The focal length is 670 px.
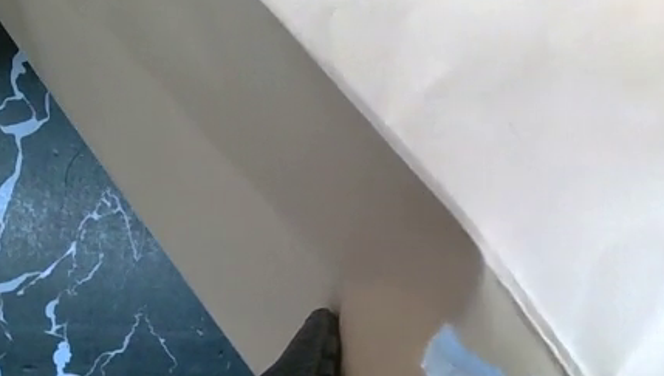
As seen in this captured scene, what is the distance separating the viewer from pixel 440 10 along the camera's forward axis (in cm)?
11.9

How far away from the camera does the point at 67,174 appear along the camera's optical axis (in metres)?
0.32

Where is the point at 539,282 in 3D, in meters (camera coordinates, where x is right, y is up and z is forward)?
(0.030, -0.014, 0.094)

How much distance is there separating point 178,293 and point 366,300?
259 millimetres

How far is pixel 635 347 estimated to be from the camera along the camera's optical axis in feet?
0.30

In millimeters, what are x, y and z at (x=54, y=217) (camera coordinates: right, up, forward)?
(-131, -14, 321)

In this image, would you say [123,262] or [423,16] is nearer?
[423,16]

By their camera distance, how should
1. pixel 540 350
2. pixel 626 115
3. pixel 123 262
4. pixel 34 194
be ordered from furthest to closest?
pixel 123 262 > pixel 34 194 > pixel 626 115 > pixel 540 350

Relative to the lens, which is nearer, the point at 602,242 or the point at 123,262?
the point at 602,242

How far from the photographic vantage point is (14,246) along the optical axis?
31.5 centimetres

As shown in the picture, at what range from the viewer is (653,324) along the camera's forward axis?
3.68 inches

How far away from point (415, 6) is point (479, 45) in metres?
0.01

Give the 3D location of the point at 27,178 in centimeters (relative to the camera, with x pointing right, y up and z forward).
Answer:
(-13.9, 0.4, 31.1)

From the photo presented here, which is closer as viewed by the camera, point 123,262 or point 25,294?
point 25,294

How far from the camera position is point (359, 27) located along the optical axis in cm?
11.4

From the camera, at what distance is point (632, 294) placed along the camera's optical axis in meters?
0.10

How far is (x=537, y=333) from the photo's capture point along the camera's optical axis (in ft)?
0.30

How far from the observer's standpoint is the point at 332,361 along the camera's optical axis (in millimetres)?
112

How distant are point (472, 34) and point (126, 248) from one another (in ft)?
0.87

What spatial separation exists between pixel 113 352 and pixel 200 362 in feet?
0.17

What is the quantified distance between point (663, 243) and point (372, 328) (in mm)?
50

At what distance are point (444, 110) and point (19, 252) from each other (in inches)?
10.62

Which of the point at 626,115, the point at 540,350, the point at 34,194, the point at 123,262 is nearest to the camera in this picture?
the point at 540,350
